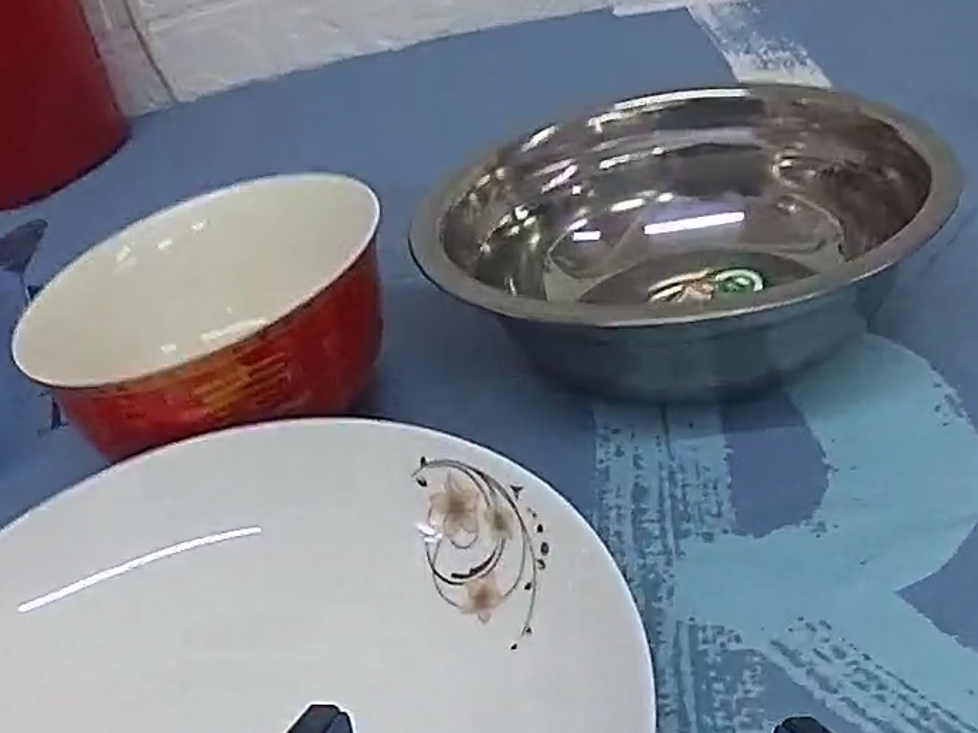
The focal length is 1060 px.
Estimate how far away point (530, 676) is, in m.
0.19
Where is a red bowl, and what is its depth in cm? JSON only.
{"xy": [270, 267], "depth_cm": 31.1}
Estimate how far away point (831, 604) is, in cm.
21.2
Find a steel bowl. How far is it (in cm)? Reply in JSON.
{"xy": [679, 241], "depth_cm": 30.6}
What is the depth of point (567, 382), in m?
0.28
